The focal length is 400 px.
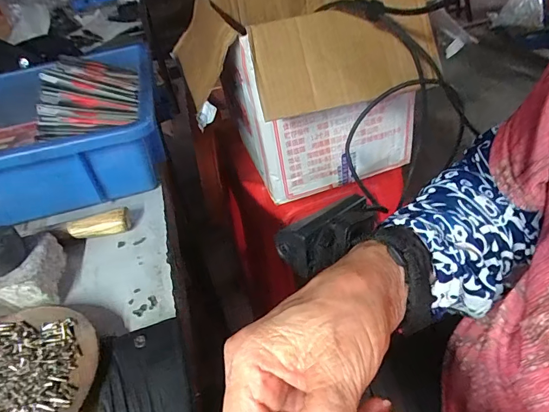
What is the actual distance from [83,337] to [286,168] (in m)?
0.351

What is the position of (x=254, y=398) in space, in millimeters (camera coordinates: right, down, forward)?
(-8, 82, 171)

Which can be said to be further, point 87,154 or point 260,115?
point 260,115

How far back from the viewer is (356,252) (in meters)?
0.224

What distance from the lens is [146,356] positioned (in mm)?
242

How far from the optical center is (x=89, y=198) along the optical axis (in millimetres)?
391

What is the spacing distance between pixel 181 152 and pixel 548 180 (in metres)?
1.502

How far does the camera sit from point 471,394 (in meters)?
0.286

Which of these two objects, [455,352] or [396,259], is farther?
[455,352]

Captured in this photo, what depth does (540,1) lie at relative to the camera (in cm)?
226.0

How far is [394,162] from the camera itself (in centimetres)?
59.7

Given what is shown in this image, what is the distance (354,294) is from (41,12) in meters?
0.825

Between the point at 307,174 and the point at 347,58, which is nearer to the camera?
the point at 347,58

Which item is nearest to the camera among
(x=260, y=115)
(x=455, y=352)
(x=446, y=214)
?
(x=446, y=214)

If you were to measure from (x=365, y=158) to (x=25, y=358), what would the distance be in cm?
46.0

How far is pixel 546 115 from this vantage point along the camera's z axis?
0.756ft

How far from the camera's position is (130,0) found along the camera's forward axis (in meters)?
1.361

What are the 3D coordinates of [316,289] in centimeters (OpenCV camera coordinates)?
(2.1, 4.1, 19.8)

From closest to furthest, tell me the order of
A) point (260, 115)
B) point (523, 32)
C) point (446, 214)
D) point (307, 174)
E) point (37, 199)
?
point (446, 214)
point (37, 199)
point (260, 115)
point (307, 174)
point (523, 32)

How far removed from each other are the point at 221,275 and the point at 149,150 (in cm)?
83.0

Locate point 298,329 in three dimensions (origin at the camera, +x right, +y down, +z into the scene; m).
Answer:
(0.011, 0.056, 0.182)

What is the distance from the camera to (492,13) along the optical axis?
95.24 inches

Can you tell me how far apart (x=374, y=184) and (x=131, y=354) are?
20.22 inches
